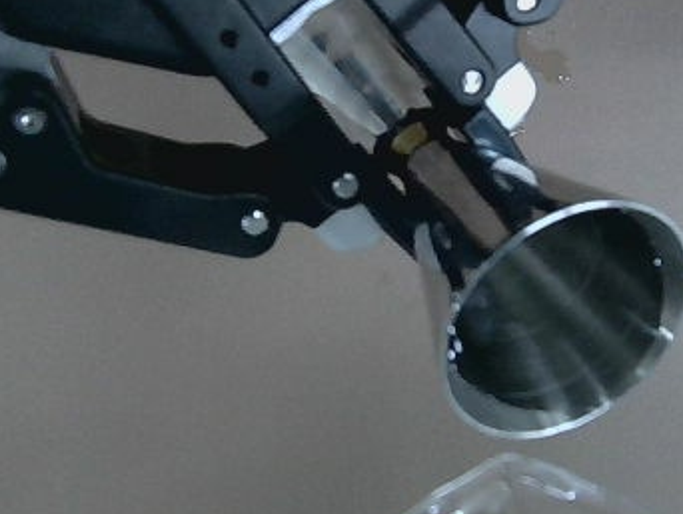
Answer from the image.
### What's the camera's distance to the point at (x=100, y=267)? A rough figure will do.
approx. 41cm

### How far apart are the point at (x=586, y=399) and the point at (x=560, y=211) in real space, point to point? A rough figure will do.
approx. 4cm

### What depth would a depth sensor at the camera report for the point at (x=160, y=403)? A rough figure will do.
approx. 44cm

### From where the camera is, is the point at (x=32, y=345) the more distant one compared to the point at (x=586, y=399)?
yes

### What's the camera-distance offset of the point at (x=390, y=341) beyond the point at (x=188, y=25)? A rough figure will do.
approx. 28cm

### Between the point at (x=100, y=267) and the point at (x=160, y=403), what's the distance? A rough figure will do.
approx. 7cm

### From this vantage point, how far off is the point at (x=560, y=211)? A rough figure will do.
approx. 14cm

